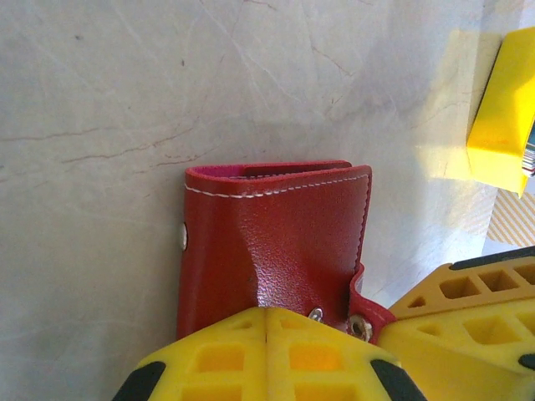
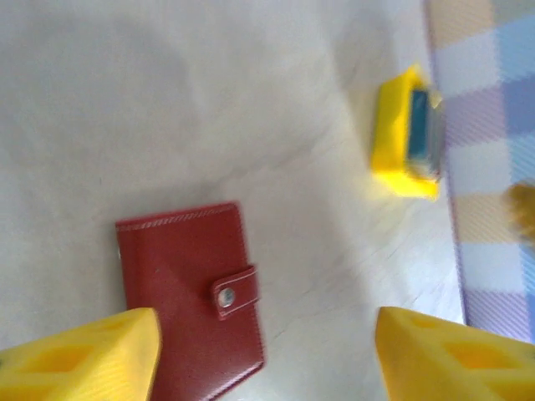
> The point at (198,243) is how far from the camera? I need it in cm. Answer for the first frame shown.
7.4 centimeters
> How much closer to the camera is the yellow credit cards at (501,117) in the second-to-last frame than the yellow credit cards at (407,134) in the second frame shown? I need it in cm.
8.6 centimeters
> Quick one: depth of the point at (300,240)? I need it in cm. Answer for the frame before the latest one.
9.4 centimeters
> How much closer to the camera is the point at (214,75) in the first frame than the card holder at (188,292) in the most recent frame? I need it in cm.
9.4 centimeters
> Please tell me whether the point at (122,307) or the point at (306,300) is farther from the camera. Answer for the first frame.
the point at (306,300)
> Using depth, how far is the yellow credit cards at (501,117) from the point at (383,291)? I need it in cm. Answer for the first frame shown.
17.5 centimeters
